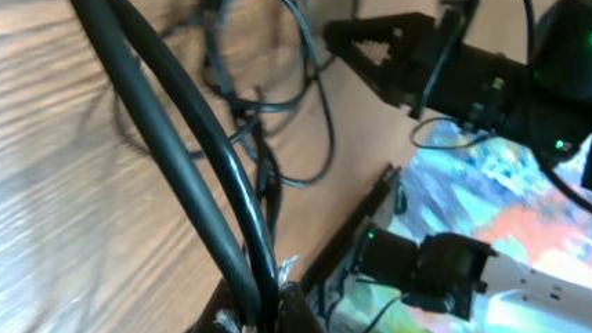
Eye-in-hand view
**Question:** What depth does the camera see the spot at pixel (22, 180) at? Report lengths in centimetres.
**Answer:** Around 19.9 cm.

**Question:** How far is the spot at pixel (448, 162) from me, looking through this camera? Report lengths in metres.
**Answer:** Roughly 0.975 m.

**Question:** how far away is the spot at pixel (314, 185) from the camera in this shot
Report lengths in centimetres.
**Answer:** Maybe 47.3 cm.

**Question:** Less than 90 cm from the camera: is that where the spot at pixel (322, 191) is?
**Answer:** Yes.

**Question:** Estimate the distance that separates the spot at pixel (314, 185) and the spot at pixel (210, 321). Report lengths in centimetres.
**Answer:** It's about 40.2 cm.

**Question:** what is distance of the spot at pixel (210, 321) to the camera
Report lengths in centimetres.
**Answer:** It's roughly 7.2 cm from the lens.

